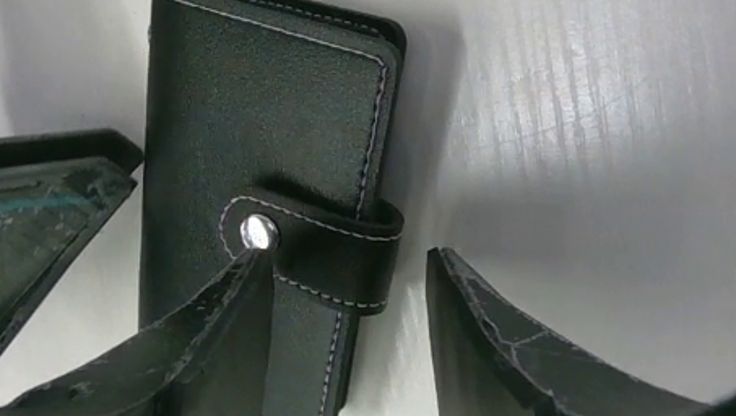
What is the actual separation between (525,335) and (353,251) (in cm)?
6.0

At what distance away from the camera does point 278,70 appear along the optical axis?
0.501 ft

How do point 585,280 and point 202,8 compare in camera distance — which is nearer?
point 585,280

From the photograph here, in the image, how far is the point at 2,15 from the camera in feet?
0.81

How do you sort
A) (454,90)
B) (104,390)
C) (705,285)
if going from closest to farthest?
(104,390) → (705,285) → (454,90)

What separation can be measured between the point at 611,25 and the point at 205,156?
9.8 centimetres

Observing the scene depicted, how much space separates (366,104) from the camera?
0.14 metres

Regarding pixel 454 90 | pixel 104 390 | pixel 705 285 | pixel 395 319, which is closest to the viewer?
pixel 104 390

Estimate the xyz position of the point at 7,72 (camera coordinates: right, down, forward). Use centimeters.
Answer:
(-13.3, -5.0, 25.3)

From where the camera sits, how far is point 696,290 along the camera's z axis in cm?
12.6

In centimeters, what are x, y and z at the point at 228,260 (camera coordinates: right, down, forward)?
(-3.5, 1.3, 17.7)

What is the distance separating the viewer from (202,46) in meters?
0.16

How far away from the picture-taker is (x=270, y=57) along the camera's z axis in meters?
0.15

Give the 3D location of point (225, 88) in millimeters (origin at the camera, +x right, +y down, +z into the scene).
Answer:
(-33, -28, 162)

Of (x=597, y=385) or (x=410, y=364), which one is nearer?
(x=597, y=385)

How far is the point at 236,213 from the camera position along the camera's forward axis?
0.543 feet

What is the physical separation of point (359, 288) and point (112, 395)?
0.274 feet

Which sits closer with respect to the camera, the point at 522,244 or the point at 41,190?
the point at 522,244

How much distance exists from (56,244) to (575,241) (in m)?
0.14

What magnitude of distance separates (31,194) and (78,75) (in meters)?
0.06

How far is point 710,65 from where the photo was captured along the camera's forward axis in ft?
0.38

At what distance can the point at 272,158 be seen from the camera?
0.16 meters

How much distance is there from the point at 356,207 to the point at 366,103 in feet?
0.07
